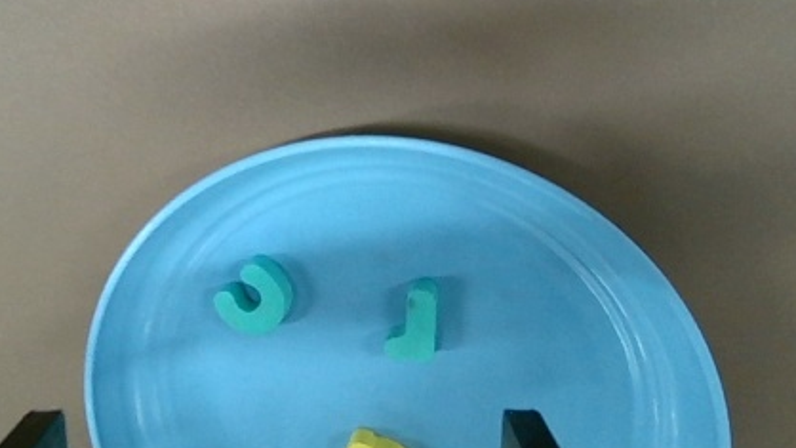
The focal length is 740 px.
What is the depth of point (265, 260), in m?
0.23
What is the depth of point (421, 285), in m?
0.22
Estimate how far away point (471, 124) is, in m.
0.21
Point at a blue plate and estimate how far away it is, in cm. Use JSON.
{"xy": [223, 426], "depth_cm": 25.4}
